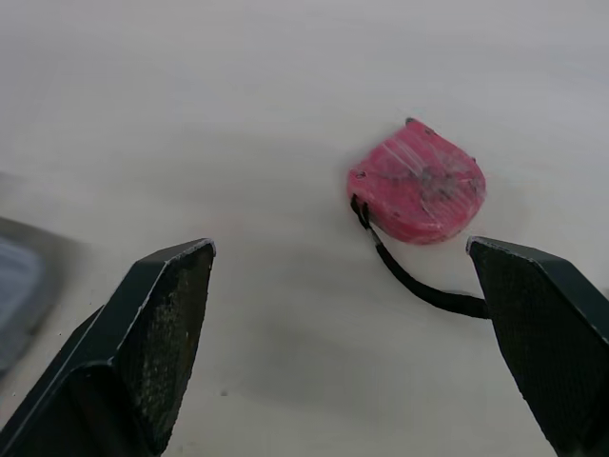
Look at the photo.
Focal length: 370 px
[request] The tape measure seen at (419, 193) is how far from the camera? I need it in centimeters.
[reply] 17 centimeters.
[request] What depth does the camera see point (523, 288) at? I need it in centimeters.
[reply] 8 centimeters.
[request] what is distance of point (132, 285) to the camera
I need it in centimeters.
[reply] 7 centimeters.
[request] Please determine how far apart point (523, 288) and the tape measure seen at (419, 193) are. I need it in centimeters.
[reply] 10 centimeters.
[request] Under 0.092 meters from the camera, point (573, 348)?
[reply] Yes.
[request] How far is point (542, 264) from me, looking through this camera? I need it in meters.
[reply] 0.07 meters.
